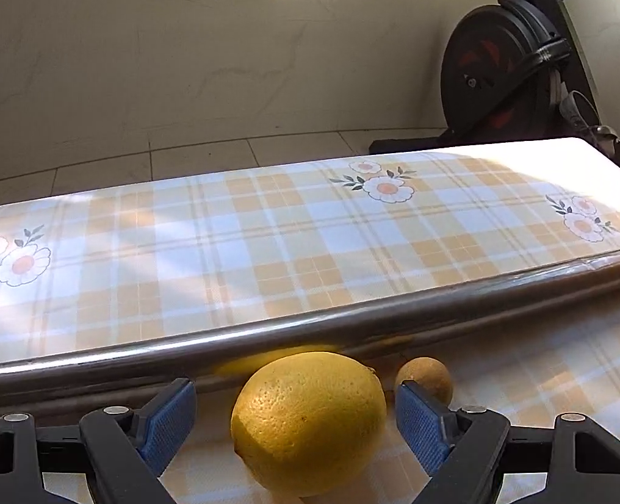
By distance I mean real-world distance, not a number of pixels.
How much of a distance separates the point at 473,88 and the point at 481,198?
0.948 meters

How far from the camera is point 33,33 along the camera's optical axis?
3.108 ft

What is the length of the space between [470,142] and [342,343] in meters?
1.162

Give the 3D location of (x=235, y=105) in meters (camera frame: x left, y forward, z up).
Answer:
(0.215, 1.289, 0.435)

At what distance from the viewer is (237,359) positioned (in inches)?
7.60

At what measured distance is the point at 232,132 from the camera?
133.9 cm

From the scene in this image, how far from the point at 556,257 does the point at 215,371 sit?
254mm

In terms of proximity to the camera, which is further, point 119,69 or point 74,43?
point 119,69

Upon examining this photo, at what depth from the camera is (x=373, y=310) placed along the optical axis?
21.4 cm

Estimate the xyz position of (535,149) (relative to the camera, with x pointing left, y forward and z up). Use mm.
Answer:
(-246, 448, 115)

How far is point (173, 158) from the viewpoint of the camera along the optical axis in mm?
1301

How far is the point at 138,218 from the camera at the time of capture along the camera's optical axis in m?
0.301

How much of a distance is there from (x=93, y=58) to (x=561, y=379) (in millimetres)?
1259

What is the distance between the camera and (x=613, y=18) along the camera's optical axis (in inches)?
36.10

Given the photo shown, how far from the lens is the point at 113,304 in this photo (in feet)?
0.789

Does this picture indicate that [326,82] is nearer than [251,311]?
No

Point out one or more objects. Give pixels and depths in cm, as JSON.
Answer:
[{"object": "exercise bike", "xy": [516, 69], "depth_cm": 97.2}, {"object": "lemon", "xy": [309, 421], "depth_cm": 14.6}, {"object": "metal pole", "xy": [71, 368], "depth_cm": 17.4}]

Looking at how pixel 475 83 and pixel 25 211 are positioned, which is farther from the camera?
pixel 475 83
